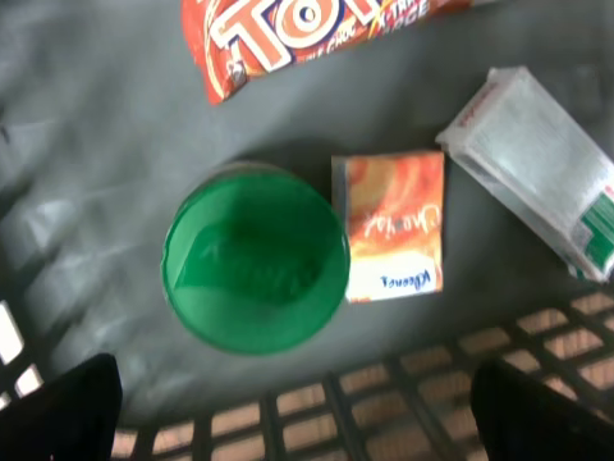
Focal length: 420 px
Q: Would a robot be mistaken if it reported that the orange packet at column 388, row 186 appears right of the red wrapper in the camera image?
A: no
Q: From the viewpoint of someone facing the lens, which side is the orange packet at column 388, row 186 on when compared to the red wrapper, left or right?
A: left
